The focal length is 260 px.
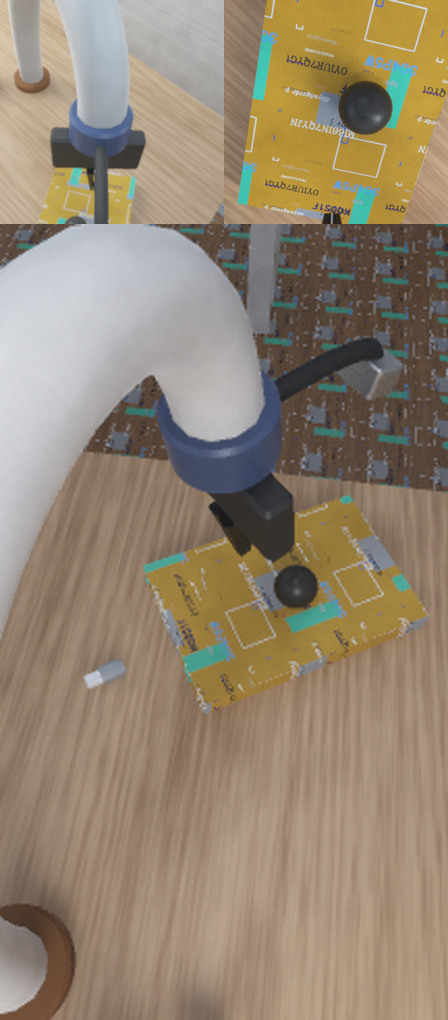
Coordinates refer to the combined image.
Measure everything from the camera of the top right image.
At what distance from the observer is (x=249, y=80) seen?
24.2 centimetres

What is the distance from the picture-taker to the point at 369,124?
0.186 m

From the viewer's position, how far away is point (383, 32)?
0.684ft

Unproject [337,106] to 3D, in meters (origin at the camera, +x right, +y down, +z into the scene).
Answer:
(0.001, -0.005, 0.225)

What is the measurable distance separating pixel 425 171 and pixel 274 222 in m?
0.174

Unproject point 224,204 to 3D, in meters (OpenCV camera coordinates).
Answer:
(-0.122, 0.101, 0.278)

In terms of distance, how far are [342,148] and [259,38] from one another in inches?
4.97

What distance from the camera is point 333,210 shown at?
0.830ft

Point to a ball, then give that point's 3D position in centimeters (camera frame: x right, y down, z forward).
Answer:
(365, 107), at (2.1, -0.3, 18.2)

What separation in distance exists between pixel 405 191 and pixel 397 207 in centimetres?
1.9

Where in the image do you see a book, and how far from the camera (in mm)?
[310,87], 220 mm

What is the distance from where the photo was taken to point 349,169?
0.241 metres

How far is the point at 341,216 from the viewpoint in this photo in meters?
0.255

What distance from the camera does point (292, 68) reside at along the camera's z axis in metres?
0.216

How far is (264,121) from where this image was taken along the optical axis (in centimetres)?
22.8

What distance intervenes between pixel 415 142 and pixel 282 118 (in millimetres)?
123
